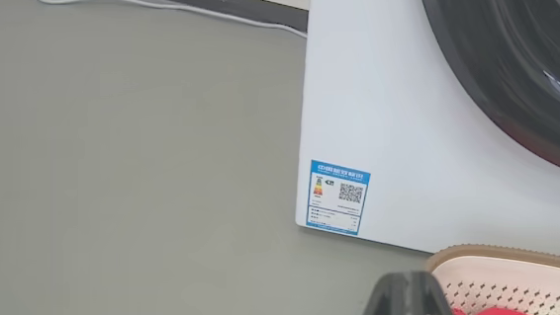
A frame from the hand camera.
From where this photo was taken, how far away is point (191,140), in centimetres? It's 81.8cm away.
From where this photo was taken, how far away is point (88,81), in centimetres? It's 92.0cm away.
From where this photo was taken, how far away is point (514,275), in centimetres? It's 48.3cm away.
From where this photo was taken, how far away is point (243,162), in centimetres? It's 78.1cm away.
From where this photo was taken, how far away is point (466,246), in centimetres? It's 47.2cm away.
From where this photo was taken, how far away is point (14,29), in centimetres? It's 103.2cm away.
